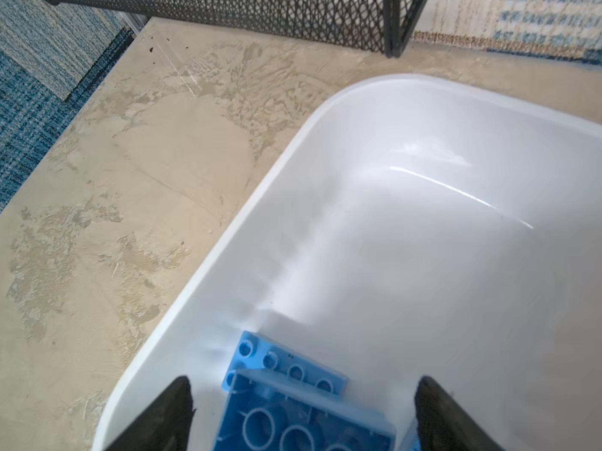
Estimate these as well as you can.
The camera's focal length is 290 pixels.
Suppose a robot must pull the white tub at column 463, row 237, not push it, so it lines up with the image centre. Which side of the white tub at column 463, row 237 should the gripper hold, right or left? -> left
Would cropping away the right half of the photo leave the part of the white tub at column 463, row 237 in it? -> no
